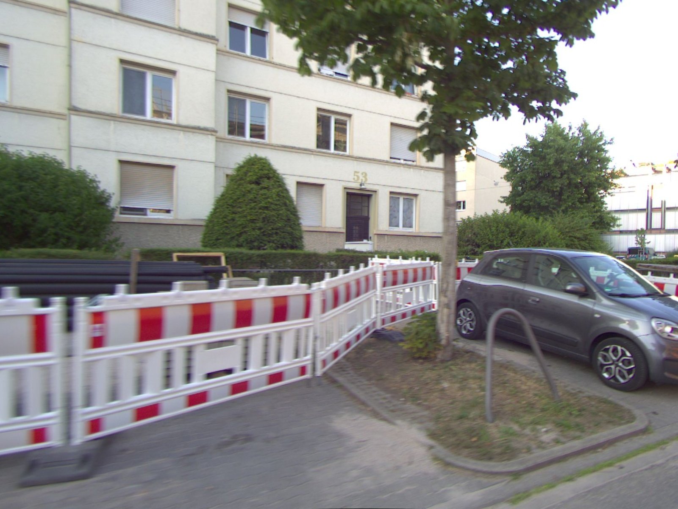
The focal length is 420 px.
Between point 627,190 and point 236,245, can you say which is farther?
point 627,190

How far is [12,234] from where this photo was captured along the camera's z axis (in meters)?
10.4

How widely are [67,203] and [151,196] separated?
3.80 meters

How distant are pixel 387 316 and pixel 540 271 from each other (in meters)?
2.47

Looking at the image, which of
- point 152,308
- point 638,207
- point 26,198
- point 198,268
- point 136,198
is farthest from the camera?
point 638,207

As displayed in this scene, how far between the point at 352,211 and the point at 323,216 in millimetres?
1557

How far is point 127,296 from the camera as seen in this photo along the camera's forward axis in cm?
674

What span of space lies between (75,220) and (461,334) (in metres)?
9.52

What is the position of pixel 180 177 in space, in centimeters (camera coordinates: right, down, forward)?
(-522, -247, 1430)

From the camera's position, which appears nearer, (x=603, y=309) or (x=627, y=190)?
(x=603, y=309)

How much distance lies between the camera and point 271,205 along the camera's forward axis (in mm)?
10910

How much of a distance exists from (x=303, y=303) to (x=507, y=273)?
11.8 ft

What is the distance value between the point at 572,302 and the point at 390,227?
13728 mm

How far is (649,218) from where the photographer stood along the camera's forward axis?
71595mm

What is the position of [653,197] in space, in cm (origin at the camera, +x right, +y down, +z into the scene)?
(5656, -986, 7119)

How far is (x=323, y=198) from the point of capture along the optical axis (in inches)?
681

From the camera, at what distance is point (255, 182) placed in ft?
37.7

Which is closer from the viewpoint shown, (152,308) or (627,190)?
(152,308)

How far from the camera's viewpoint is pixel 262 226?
10656mm

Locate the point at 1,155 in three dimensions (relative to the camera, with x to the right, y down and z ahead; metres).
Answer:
(-8.15, -2.29, 10.75)

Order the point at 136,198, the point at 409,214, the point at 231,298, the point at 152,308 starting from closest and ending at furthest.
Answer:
the point at 152,308, the point at 231,298, the point at 136,198, the point at 409,214

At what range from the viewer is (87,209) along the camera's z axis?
423 inches

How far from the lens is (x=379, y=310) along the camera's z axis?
6.82m
